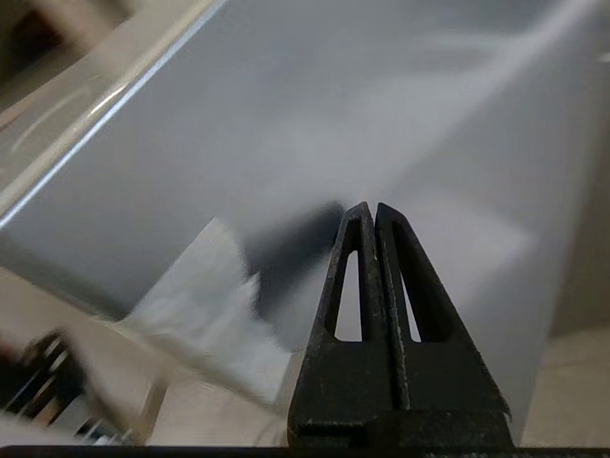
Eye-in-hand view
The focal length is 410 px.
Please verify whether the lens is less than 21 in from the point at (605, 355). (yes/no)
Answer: no
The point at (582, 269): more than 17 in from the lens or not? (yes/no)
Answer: yes
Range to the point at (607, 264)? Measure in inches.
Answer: around 32.9 in
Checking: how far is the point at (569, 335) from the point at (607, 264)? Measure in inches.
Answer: around 11.3 in
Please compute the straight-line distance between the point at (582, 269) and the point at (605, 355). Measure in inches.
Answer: around 11.6 in
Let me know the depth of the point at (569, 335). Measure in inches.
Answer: around 40.6 in
